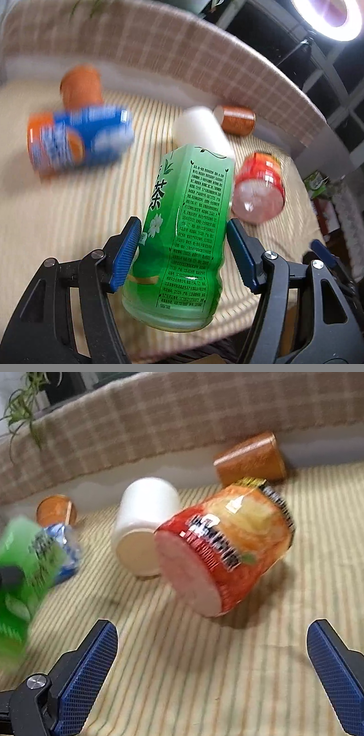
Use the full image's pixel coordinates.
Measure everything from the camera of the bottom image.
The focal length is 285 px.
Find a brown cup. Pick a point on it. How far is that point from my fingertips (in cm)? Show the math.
Where the fingertips would meet: pixel (215, 623), depth ≈ 12.9 cm
Brown cup: pixel (250, 460), depth ≈ 34.3 cm
Ahead = object depth - fingertip depth = 34.3 - 12.9 = 21.4 cm
Right of the fingertips ≈ 4.6 cm
Down from the fingertips ≈ -14.1 cm
Distance = sqrt(ahead^2 + right^2 + down^2) = sqrt(21.4^2 + 4.6^2 + (-14.1)^2) = 26.0 cm
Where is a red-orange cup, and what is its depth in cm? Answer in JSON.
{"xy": [231, 543], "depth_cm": 18.7}
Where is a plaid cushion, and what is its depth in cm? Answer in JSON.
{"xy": [217, 392], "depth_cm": 34.0}
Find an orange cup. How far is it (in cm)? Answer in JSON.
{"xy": [56, 512], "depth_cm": 37.4}
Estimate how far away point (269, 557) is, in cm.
21.2
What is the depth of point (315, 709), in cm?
14.6
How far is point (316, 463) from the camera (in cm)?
38.2
